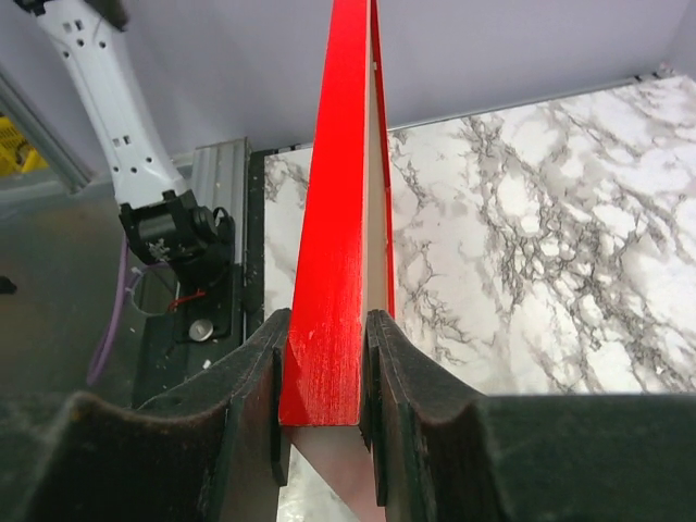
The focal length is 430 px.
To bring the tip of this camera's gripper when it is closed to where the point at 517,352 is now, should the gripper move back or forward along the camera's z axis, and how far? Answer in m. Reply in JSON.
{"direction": "forward", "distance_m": 0.299}

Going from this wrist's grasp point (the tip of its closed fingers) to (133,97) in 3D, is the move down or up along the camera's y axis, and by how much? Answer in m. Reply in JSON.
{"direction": "up", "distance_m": 0.181}

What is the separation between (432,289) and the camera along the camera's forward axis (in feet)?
1.673

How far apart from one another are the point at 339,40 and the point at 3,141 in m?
1.103

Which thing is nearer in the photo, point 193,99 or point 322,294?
point 322,294

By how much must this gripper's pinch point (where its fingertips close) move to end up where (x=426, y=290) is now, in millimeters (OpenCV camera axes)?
(97, 13, 361)

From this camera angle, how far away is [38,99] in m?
0.634

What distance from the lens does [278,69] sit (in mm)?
659

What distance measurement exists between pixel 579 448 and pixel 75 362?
1.998 feet

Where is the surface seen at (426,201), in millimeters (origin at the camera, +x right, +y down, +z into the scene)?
(106, -86, 598)

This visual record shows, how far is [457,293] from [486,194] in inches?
6.68

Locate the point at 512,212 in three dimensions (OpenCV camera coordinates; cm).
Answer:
(21.4, -6.7, 56.4)

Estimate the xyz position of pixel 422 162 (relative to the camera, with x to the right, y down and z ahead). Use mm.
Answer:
(109, -153, 648)

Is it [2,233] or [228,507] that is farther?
[2,233]

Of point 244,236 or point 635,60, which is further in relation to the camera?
point 635,60

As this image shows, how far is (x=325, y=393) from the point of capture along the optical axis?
105 mm

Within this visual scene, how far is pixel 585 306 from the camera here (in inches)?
18.42

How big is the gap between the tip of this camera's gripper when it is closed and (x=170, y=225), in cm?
35.6

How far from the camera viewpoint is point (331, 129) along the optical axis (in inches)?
6.50

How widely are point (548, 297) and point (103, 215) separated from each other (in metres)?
0.657

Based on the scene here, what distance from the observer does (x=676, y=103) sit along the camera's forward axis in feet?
2.125

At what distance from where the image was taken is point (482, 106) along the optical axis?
0.753m

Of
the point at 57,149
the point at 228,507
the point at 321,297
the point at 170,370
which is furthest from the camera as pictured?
the point at 57,149

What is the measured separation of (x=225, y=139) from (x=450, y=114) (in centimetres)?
39.9

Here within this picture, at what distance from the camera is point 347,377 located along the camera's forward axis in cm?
10.6

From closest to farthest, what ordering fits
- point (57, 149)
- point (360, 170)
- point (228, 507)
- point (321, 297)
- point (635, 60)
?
point (228, 507)
point (321, 297)
point (360, 170)
point (57, 149)
point (635, 60)

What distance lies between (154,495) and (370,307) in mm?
97
